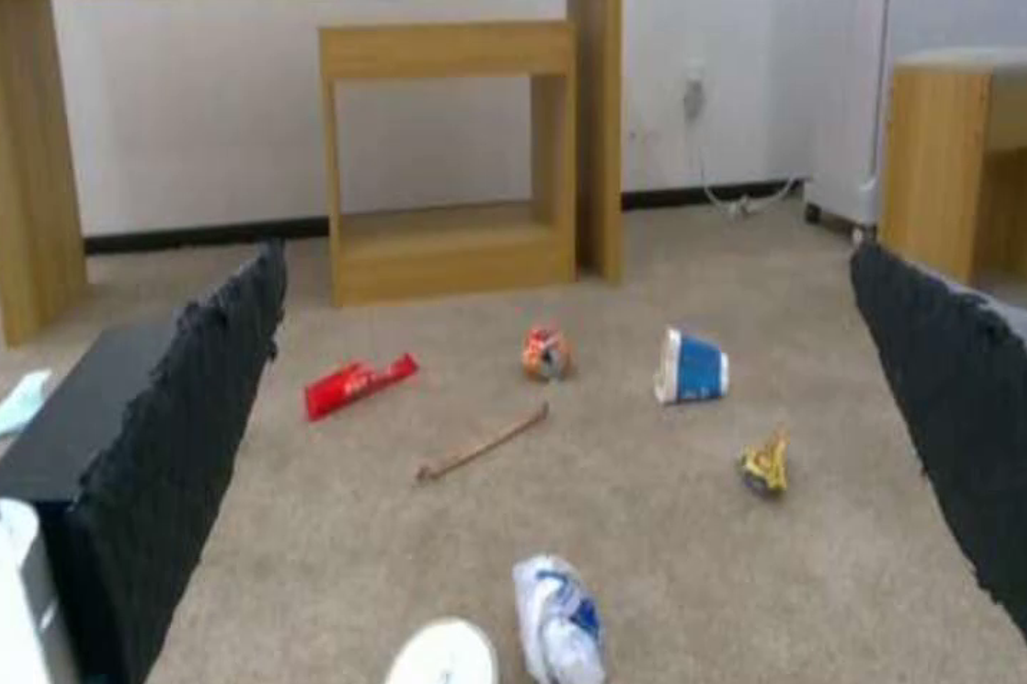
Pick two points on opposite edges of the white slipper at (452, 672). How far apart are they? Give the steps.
True span ≈ 10.3 cm
Endpoints: (389, 672), (498, 672)
Span in pixels = 498 − 389 = 109 px
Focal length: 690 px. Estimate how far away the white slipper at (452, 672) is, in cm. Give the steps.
Depth = focal length × true span / span in pixels = 690 × 10.3 / 109 = 65.2 cm
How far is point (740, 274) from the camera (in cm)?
173.9
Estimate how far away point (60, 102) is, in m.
1.686
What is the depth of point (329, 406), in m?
1.145
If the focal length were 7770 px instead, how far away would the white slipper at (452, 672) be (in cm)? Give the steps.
Depth = focal length × true span / span in pixels = 7770 × 10.3 / 109 = 734.2 cm
